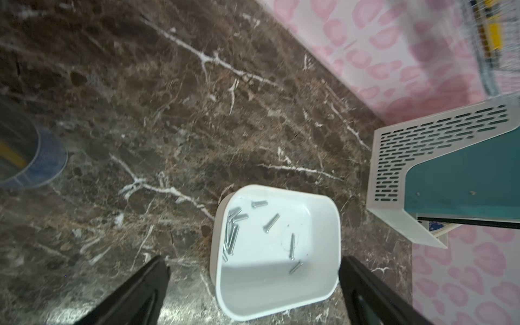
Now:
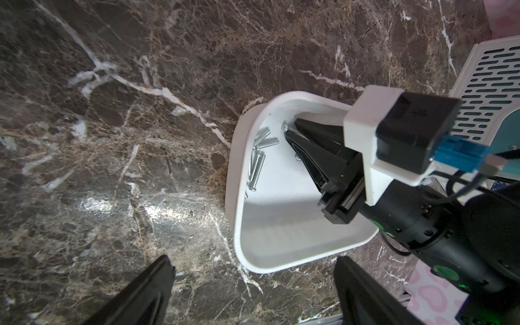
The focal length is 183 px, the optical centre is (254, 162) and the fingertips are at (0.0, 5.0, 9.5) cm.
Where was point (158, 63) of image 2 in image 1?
[169, 174]
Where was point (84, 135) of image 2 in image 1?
[121, 222]
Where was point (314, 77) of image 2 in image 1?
[266, 167]
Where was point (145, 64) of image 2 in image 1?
[161, 176]
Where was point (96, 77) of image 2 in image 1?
[134, 187]
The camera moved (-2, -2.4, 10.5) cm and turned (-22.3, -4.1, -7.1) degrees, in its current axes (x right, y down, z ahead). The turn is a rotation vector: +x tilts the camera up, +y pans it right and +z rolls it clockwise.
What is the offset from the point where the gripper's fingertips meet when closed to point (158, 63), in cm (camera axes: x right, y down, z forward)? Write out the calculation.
In image 1: (169, 174)
Lens distortion: small, but non-square pixels can throw off triangulation
Estimated depth ≈ 15.3 cm
Right of the camera ≈ -8.0 cm
Down from the camera ≈ -7.8 cm
Offset = (right, down, depth) − fingertips = (-8.0, -7.8, 15.3) − (0.0, 5.0, 9.5) = (-8.0, -12.8, 5.8) cm
Between the fingers? no
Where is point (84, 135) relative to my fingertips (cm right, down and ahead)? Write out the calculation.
In image 1: (121, 222)
Lens distortion: small
With the camera's turn undone = (121, 222) rotated by (22.3, 4.1, 7.1) degrees = (142, 133)
Shift in x = 142 − 84 = 58 px
Pixels from centre = 142 − 254 = -112 px
Depth = (focal length × move right − pixels from centre × move ahead) ÷ shift = (183 × (-2) − (-112) × 10.5) ÷ 58 = (-366 − (-1176)) ÷ 58 = 810 ÷ 58 = 14.0 cm
Right of the camera ≈ -13.0 cm
Down from the camera ≈ -1.9 cm
Offset = (right, down, depth) − fingertips = (-13.0, -1.9, 14.0) − (0.0, 5.0, 9.5) = (-13.0, -6.9, 4.5) cm
Between the fingers? no
